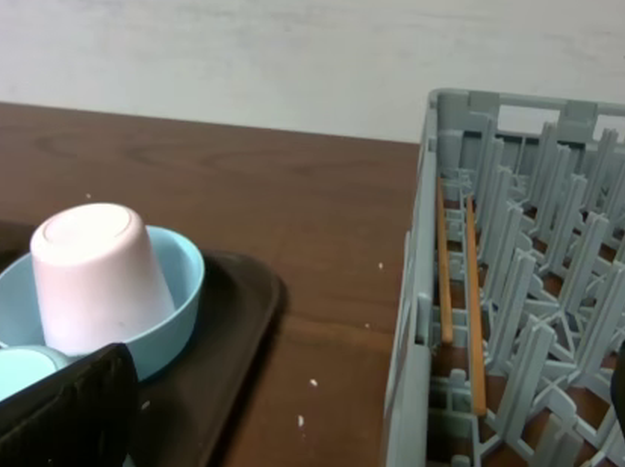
To reach the small pale-blue bowl located at x=9, y=306, the hand has to go left.
Laterally, the white cup located at x=100, y=283 lies away from the gripper tips by 13.6 cm to the left.
From the viewpoint of this photo, the small pale-blue bowl located at x=9, y=306 is 27.8 cm away.
